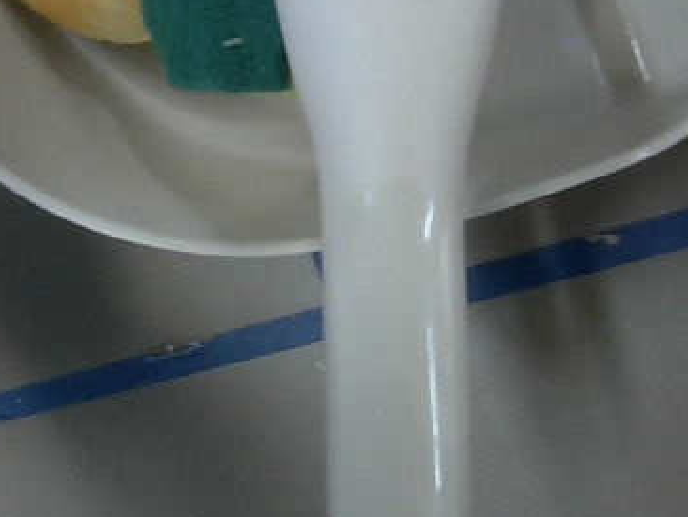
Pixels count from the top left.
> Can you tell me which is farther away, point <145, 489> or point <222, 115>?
point <145, 489>
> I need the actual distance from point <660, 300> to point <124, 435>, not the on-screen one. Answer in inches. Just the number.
6.3
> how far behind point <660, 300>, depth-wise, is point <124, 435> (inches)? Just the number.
1.8
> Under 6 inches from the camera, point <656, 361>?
No
